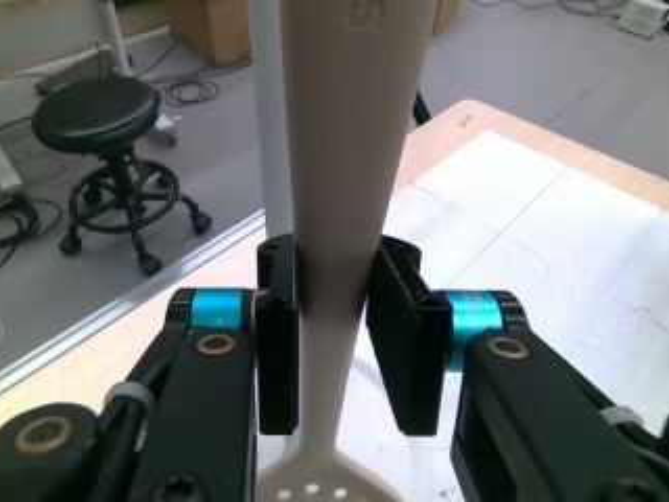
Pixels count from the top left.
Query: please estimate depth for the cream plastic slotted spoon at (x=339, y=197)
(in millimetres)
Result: 82mm
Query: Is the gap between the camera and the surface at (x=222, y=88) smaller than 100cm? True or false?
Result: false
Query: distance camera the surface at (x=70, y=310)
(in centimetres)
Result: 117.1cm
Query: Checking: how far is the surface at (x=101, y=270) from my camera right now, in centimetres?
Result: 126.7cm
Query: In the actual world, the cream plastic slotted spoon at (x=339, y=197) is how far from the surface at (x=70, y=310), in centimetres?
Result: 131.7cm
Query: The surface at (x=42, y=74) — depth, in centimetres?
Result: 196.7cm
